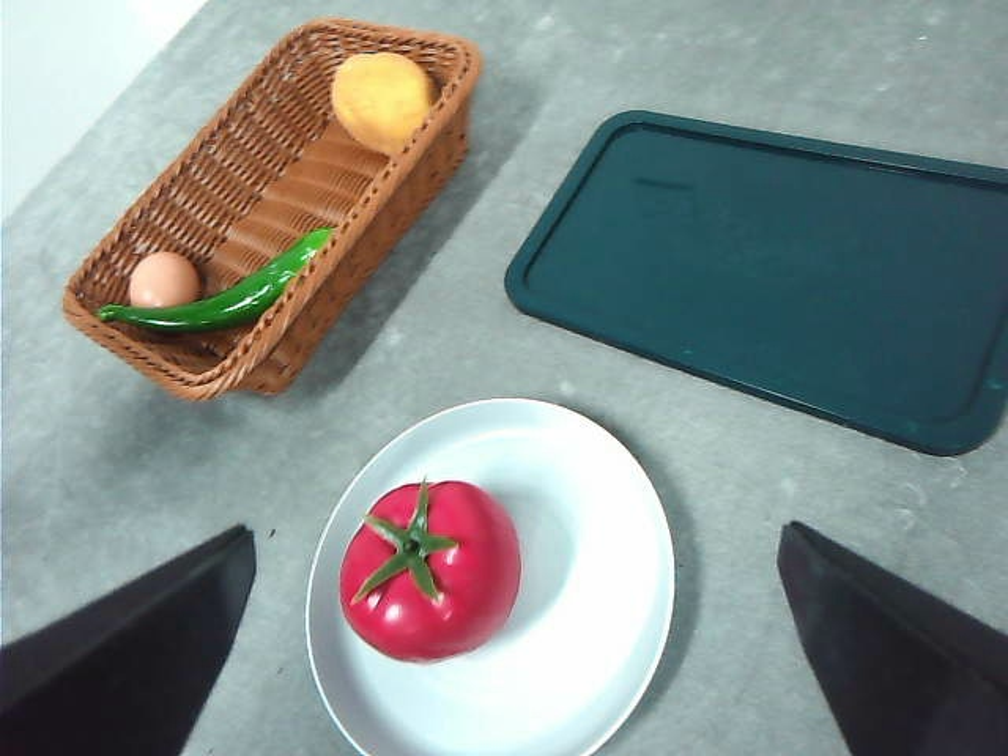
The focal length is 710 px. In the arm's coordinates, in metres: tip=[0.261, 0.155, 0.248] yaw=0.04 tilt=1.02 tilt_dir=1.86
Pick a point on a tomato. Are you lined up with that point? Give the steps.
Tomato: at (432, 563)
Spot straight below the gripper: (707, 733)
Error right in the image: about -0.096 m
Error up in the image: about 0.059 m
Image right, in the arm's axes = (cos(yaw), sin(yaw)) = (cos(0.04), sin(0.04)) = (0.999, 0.040)
Image up, in the arm's axes = (-sin(yaw), cos(yaw)) = (-0.040, 0.999)
Move = error right * image right + error up * image up = -0.096 * (0.999, 0.040) + 0.059 * (-0.040, 0.999) = (-0.098, 0.055) m
Goal = tip + move = (0.261, 0.155) + (-0.098, 0.055) = (0.163, 0.210) m
Distance to move = sqrt((-0.098)^2 + 0.055^2) = 0.112 m
Lined up (within 0.02 m)? 0.112 >= 0.02, so no
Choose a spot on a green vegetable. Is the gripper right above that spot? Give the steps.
Green vegetable: at (249, 298)
Spot straight below the gripper: (707, 733)
Error right in the image: about -0.243 m
Error up in the image: about 0.252 m
Image right, in the arm's axes = (cos(yaw), sin(yaw)) = (cos(0.04), sin(0.04)) = (0.999, 0.040)
Image up, in the arm's axes = (-sin(yaw), cos(yaw)) = (-0.040, 0.999)
Move = error right * image right + error up * image up = -0.243 * (0.999, 0.040) + 0.252 * (-0.040, 0.999) = (-0.253, 0.242) m
Goal = tip + move = (0.261, 0.155) + (-0.253, 0.242) = (0.008, 0.397) m
Distance to move = sqrt((-0.253)^2 + 0.242^2) = 0.350 m
Lined up (within 0.02 m)? 0.350 >= 0.02, so no
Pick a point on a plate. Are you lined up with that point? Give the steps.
Plate: at (564, 670)
Spot straight below the gripper: (707, 733)
Error right in the image: about -0.057 m
Error up in the image: about 0.026 m
Image right, in the arm's axes = (cos(yaw), sin(yaw)) = (cos(0.04), sin(0.04)) = (0.999, 0.040)
Image up, in the arm's axes = (-sin(yaw), cos(yaw)) = (-0.040, 0.999)
Move = error right * image right + error up * image up = -0.057 * (0.999, 0.040) + 0.026 * (-0.040, 0.999) = (-0.058, 0.024) m
Goal = tip + move = (0.261, 0.155) + (-0.058, 0.024) = (0.203, 0.179) m
Distance to move = sqrt((-0.058)^2 + 0.024^2) = 0.063 m
Lined up (within 0.02 m)? 0.063 >= 0.02, so no
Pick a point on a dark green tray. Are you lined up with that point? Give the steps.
Dark green tray: at (824, 279)
Spot straight below the gripper: (707, 733)
Error right in the image: about 0.091 m
Error up in the image: about 0.206 m
Image right, in the arm's axes = (cos(yaw), sin(yaw)) = (cos(0.04), sin(0.04)) = (0.999, 0.040)
Image up, in the arm's axes = (-sin(yaw), cos(yaw)) = (-0.040, 0.999)
Move = error right * image right + error up * image up = 0.091 * (0.999, 0.040) + 0.206 * (-0.040, 0.999) = (0.083, 0.209) m
Goal = tip + move = (0.261, 0.155) + (0.083, 0.209) = (0.344, 0.364) m
Distance to move = sqrt(0.083^2 + 0.209^2) = 0.225 m
Lined up (within 0.02 m)? 0.225 >= 0.02, so no
